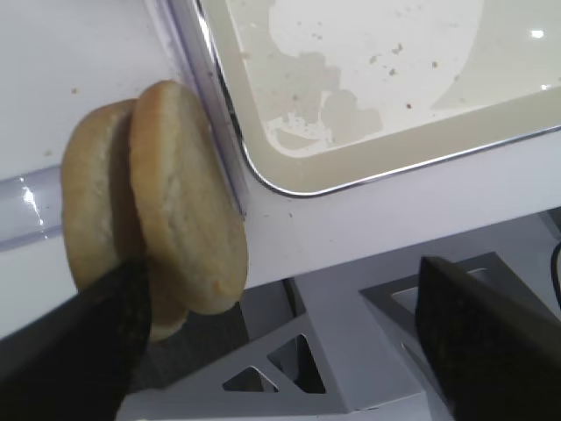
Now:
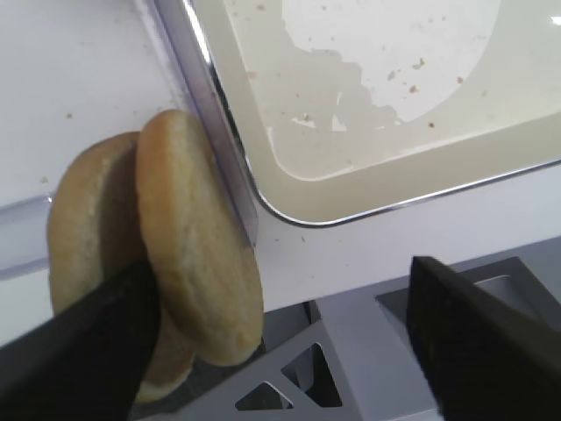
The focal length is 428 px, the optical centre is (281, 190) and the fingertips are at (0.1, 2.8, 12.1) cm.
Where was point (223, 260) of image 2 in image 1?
[208, 219]
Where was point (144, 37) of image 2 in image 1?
[146, 18]
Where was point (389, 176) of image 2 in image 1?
[371, 152]
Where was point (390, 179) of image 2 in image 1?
[371, 155]
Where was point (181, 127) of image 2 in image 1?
[174, 94]
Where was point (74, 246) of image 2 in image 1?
[86, 184]
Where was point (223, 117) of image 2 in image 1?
[220, 92]
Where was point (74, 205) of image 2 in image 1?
[87, 149]
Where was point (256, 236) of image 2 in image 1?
[247, 210]
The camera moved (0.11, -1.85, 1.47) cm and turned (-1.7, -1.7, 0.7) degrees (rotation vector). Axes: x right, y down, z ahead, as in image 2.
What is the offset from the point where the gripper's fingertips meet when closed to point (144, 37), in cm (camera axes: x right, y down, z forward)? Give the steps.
In image 1: (146, 18)
Lens distortion: small
With the camera's turn undone = (146, 18) rotated by (1.7, 1.7, -0.7) degrees = (156, 6)
Shift in y = 6 - 37 = -31 px
Pixels from centre = 6 - 190 = -184 px
Depth = (focal length * move down - pixels from centre * move ahead) / shift = (428 * (-1.85) - (-184) * 1.47) / (-31) = (-791.8 - (-270.48)) / (-31) = -521.32 / (-31) = 16.8 cm
Right of the camera = (x - centre x) * depth / focal length = (144 - 281) * 16.8 / 428 = -5.4 cm
Down from the camera = (y - centre y) * depth / focal length = (37 - 190) * 16.8 / 428 = -6.0 cm
From the fingertips = (right, down, depth) - fingertips = (-5.4, -6.0, 16.8) - (0.1, 2.8, 12.1) = (-5.5, -8.8, 4.7) cm
Between the fingers? no
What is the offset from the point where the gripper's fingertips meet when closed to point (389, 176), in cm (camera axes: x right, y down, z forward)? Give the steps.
In image 1: (371, 152)
Lens distortion: small
With the camera's turn undone = (371, 152) rotated by (1.7, 1.7, -0.7) degrees = (384, 138)
Shift in y = 138 - 176 = -38 px
Pixels from centre = 138 - 190 = -52 px
Depth = (focal length * move down - pixels from centre * move ahead) / shift = (428 * (-1.85) - (-52) * 1.47) / (-38) = (-791.8 - (-76.44)) / (-38) = -715.36 / (-38) = 18.8 cm
Right of the camera = (x - centre x) * depth / focal length = (389 - 281) * 18.8 / 428 = 4.7 cm
Down from the camera = (y - centre y) * depth / focal length = (176 - 190) * 18.8 / 428 = -0.6 cm
From the fingertips = (right, down, depth) - fingertips = (4.7, -0.6, 18.8) - (0.1, 2.8, 12.1) = (4.6, -3.4, 6.7) cm
Between the fingers? no
